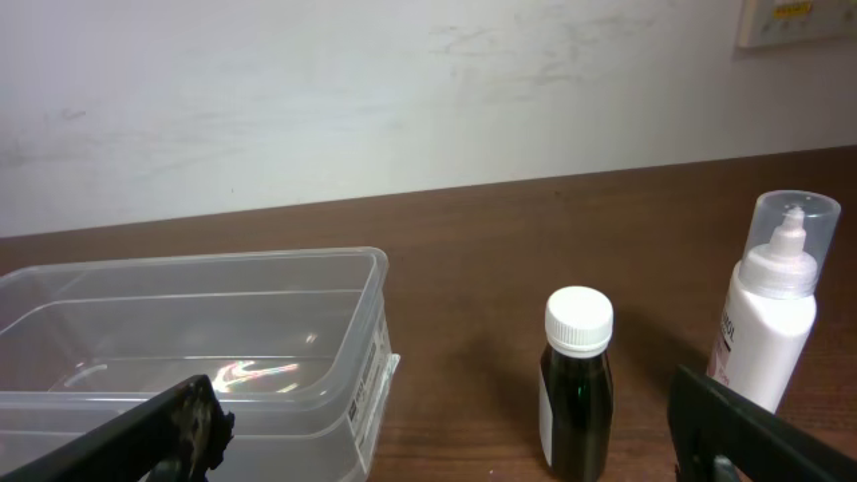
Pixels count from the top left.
end effector tip to the dark bottle seen at column 577, row 382 distance (mm)	134
the spray bottle seen at column 769, row 301 side-to-side offset (mm; use signs: + is left)	-164
L/R of the container seen at column 188, row 355 w.r.t. gripper	left
end effector to the container seen at column 188, row 355 axial (mm)	224
